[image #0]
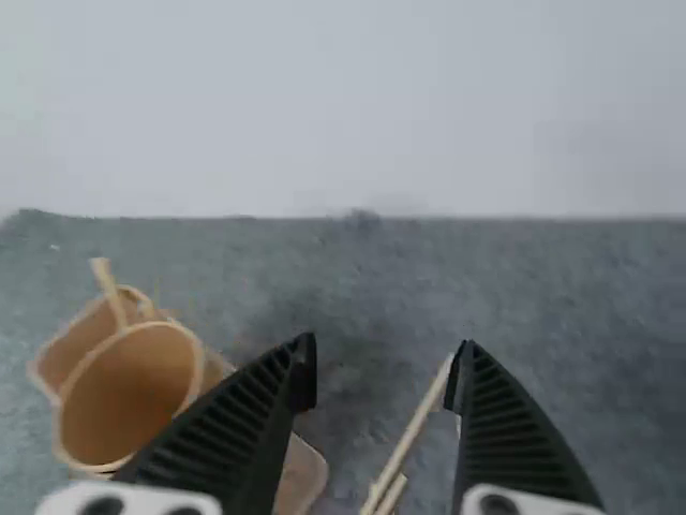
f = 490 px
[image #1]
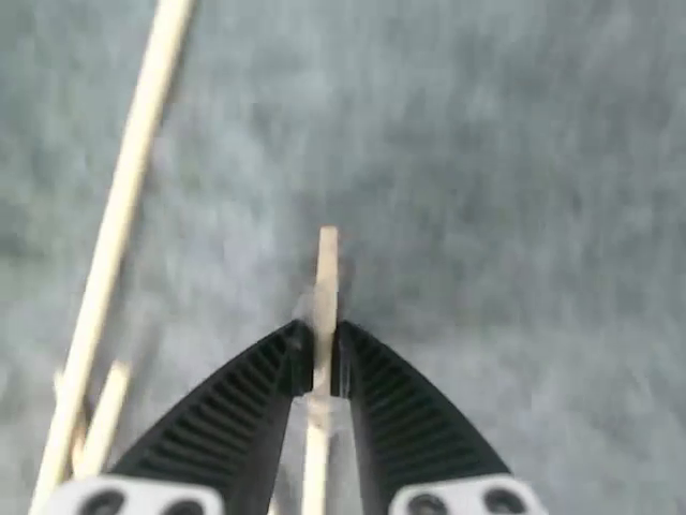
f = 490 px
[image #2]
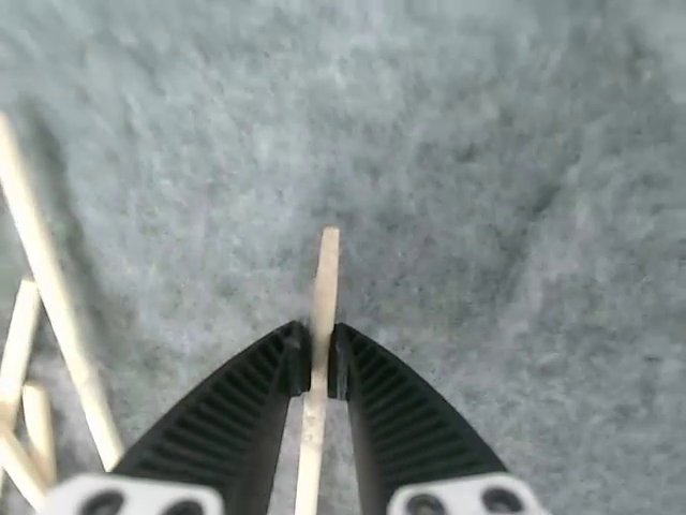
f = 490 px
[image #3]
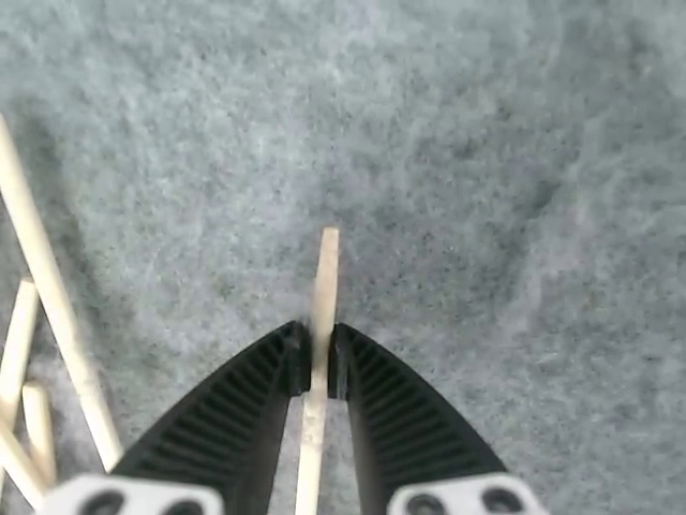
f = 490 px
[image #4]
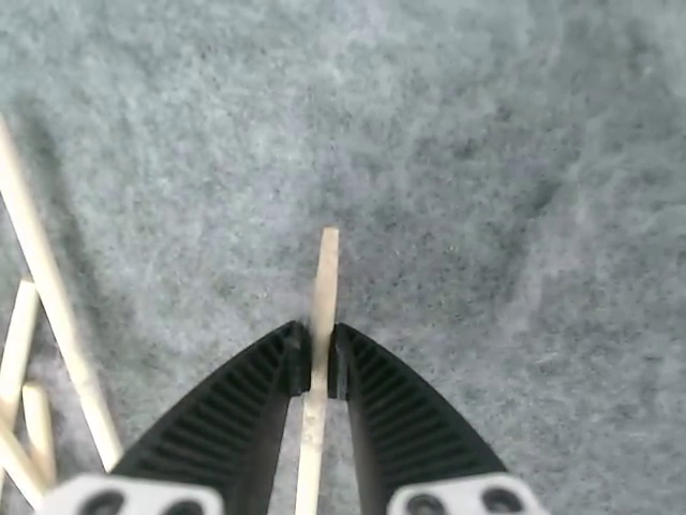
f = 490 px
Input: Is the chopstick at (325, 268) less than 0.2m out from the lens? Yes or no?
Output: yes
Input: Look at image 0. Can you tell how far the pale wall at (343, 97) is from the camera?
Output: Its depth is about 0.454m.
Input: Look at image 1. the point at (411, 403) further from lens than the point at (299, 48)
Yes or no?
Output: no
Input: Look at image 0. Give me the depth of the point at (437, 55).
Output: 0.403m or so.
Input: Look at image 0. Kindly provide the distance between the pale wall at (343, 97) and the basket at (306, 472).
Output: Estimated: 0.328m.
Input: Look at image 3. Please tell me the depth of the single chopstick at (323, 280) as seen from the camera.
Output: Its depth is about 0.125m.
